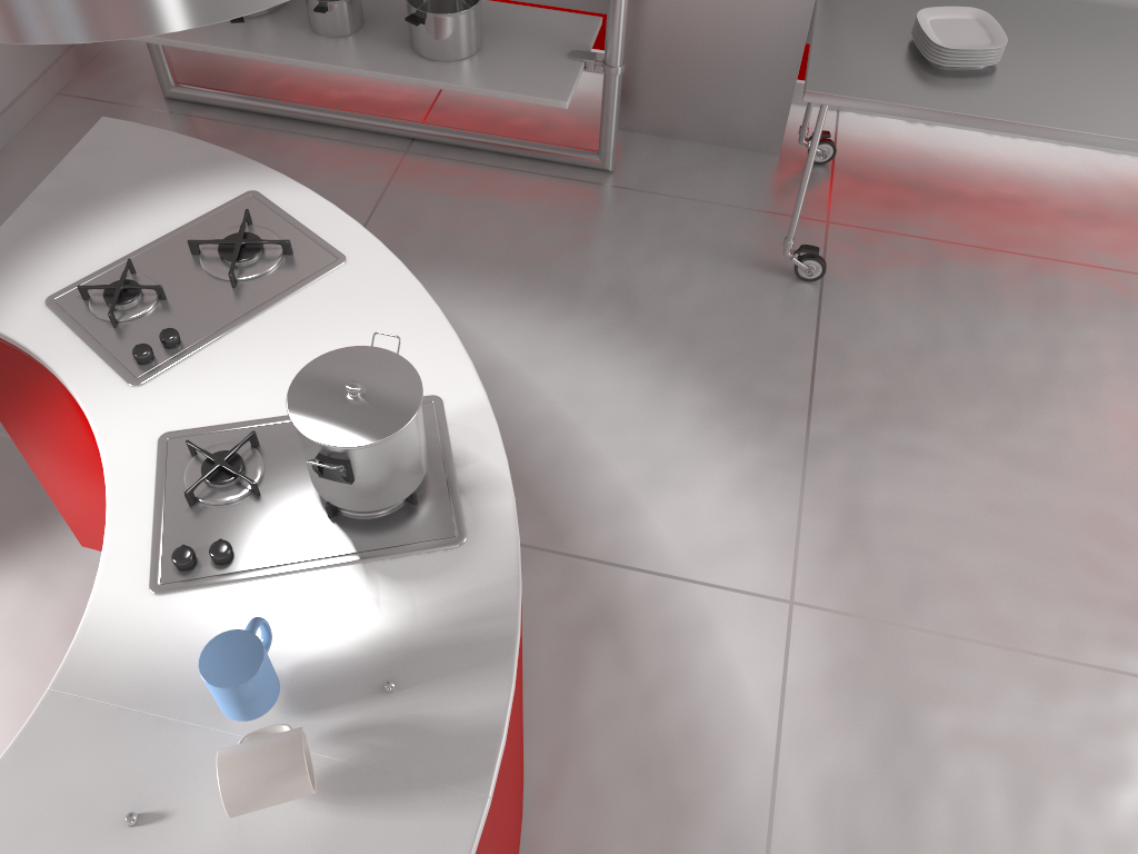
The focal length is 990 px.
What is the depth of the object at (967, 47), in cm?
275.8
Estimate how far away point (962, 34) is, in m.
2.724
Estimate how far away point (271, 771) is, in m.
1.153
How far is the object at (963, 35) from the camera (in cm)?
274.2
